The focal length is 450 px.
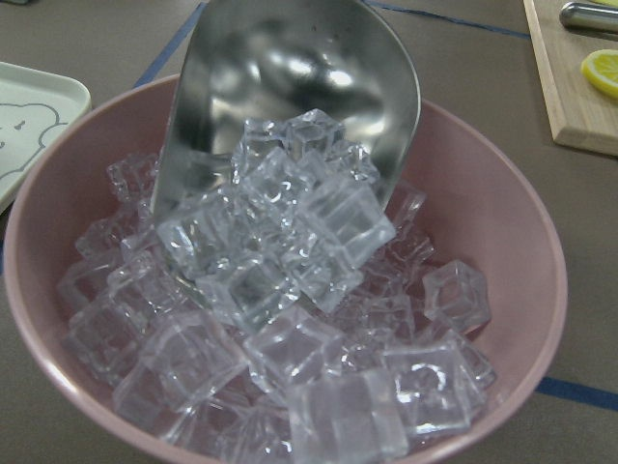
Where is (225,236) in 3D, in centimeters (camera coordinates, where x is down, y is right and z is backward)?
(0.1, -3.3, -17.7)

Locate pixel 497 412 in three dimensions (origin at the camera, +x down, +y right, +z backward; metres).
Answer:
(0.057, 0.061, -0.145)

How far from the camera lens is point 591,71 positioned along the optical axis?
39.1 centimetres

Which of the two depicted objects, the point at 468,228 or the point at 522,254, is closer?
the point at 522,254

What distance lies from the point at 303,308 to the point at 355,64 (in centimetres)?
12.4

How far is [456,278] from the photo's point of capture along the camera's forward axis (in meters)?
0.211

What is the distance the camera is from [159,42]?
404mm

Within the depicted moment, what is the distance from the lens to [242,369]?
0.157 m

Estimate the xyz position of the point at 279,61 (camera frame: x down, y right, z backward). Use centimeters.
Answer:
(-8.4, -1.5, -21.9)

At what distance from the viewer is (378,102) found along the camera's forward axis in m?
0.218

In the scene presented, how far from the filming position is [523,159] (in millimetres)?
355

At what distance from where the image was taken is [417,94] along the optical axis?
0.206 m

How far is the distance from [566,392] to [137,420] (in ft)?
0.713

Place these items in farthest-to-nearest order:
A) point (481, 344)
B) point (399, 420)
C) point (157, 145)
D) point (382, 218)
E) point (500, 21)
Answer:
point (500, 21) > point (157, 145) > point (481, 344) > point (382, 218) > point (399, 420)

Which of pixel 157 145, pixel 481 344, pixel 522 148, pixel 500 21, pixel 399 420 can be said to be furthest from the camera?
pixel 500 21

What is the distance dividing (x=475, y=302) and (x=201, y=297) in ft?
0.396

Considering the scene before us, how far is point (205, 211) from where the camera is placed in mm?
179

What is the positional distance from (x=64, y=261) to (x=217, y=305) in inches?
2.57

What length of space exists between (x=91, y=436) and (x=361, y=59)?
0.217 meters

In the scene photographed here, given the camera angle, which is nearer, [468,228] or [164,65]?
[468,228]

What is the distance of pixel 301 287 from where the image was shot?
170 millimetres

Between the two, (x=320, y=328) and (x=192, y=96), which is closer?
(x=320, y=328)

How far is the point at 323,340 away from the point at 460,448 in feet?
0.183
